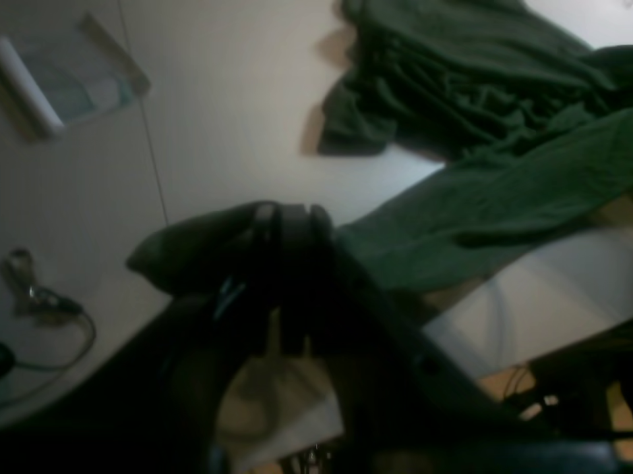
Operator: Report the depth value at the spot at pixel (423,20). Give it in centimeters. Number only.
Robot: 44.5
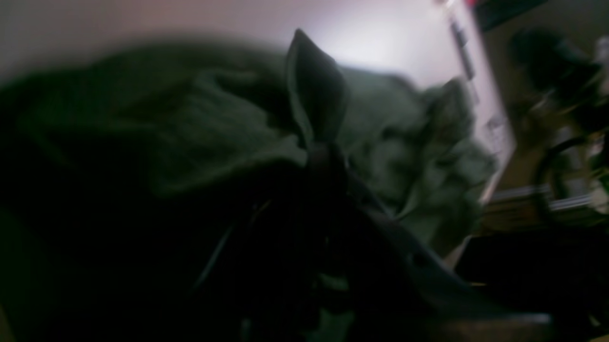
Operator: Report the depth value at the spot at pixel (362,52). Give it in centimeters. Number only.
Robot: 27.5
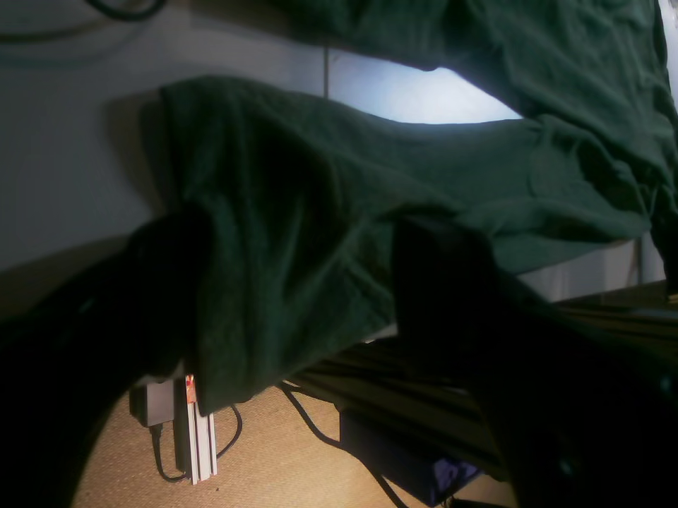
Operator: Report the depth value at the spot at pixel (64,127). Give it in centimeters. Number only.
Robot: 9.0
